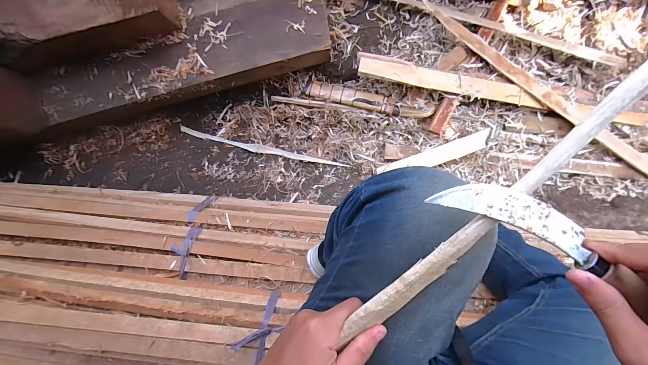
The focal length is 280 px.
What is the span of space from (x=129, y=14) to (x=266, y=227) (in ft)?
2.31

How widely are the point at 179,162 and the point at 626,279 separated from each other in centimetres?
112.0

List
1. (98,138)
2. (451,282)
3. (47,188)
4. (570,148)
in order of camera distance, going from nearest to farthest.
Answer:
1. (570,148)
2. (451,282)
3. (47,188)
4. (98,138)

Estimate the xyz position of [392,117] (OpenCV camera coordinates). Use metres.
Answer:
(0.238, -0.225, 0.983)

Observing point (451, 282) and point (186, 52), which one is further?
point (186, 52)

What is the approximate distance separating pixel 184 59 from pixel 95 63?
31.4 cm

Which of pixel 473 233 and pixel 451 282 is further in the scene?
pixel 451 282

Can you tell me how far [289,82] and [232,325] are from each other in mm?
822

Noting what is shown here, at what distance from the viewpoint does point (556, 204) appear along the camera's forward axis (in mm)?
939

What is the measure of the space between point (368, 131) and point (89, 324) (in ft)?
2.99

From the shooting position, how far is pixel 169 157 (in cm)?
104.7

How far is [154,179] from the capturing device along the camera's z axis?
1010 millimetres

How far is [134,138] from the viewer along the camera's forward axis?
3.480 ft

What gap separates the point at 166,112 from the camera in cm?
108.0

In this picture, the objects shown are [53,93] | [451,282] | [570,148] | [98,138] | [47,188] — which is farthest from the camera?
[98,138]

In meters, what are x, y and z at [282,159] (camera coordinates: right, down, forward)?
(-0.154, -0.084, 1.044)

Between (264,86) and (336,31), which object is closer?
(336,31)

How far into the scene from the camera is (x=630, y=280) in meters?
0.19

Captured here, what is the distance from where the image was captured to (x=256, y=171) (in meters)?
1.02

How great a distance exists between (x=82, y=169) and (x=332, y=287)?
1.14 meters

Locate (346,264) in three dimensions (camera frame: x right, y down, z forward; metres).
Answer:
(0.023, 0.085, 0.292)

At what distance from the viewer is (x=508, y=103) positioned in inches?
36.30

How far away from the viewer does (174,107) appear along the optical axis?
3.564ft
